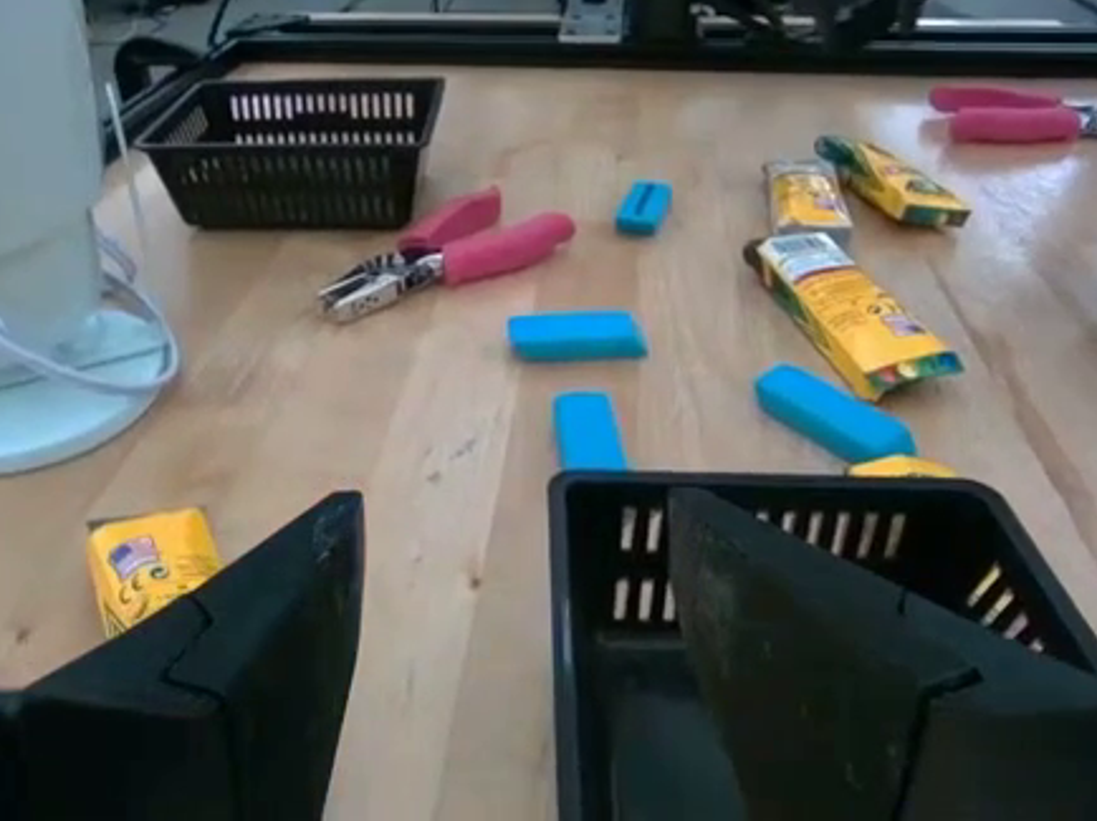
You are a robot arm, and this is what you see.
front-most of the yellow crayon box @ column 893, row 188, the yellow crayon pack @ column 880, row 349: the yellow crayon pack
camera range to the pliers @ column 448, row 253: 16 inches
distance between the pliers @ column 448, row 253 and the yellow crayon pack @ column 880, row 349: 8 inches
